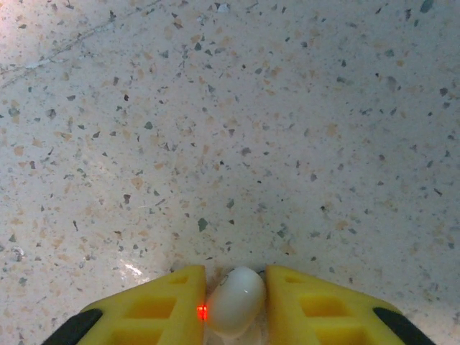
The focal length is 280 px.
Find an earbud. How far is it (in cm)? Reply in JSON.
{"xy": [236, 300], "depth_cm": 8.3}
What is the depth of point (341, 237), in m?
0.093
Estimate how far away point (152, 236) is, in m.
0.097
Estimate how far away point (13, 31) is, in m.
0.101
